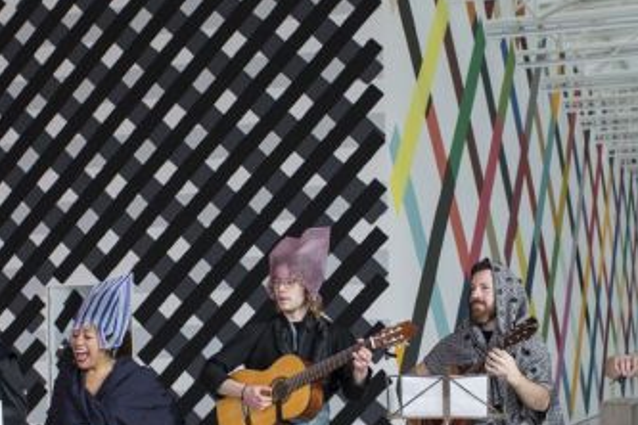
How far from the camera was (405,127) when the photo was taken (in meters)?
8.50

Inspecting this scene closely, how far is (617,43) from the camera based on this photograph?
526 inches

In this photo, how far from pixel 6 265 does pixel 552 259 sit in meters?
6.40

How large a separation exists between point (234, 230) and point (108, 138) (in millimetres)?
1058

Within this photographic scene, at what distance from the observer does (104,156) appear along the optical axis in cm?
872

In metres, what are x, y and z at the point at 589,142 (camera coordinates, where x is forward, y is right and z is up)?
(16.92, 3.33, 0.85)

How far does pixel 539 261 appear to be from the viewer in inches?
507

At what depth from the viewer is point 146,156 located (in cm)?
863

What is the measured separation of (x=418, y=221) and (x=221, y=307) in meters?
1.37

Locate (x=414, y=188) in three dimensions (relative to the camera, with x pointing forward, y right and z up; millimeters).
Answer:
(8556, 601, 147)

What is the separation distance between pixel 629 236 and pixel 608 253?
2954 millimetres

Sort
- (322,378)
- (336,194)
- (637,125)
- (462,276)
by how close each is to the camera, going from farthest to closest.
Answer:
(637,125) → (462,276) → (336,194) → (322,378)

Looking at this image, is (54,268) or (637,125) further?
(637,125)

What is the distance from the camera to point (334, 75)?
8.24 metres

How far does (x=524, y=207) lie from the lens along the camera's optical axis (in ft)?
39.9

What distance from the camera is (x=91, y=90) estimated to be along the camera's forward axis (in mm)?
8792

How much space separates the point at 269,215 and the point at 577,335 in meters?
7.36

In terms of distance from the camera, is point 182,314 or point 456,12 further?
point 456,12

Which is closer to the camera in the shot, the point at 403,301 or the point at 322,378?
the point at 322,378

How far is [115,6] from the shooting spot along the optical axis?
29.0ft

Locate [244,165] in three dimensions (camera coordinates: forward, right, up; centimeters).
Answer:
(836, -46, 29)

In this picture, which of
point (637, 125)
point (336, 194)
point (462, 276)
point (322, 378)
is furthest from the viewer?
point (637, 125)

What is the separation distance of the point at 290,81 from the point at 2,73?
6.75ft
